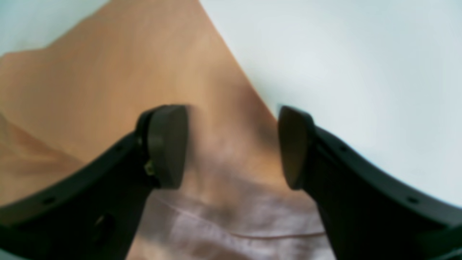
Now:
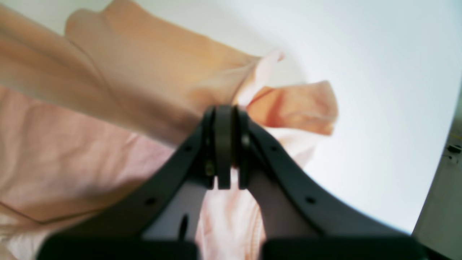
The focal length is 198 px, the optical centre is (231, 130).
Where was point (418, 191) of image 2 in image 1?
out of view
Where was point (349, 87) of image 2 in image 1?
out of view
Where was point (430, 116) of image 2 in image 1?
out of view
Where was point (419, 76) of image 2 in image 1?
out of view
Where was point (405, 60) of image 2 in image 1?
out of view
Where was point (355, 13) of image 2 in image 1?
out of view
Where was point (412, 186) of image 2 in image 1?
out of view
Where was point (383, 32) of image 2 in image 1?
out of view
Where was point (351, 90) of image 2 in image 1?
out of view
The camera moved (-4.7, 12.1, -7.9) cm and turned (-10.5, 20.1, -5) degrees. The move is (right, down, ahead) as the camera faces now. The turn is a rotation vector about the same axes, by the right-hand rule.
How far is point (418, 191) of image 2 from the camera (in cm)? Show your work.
Match in image 1: out of view, so can't triangulate
Estimated depth ≈ 27.2 cm
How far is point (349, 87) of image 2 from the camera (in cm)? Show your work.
Match in image 1: out of view, so can't triangulate
Estimated depth ≈ 23.7 cm
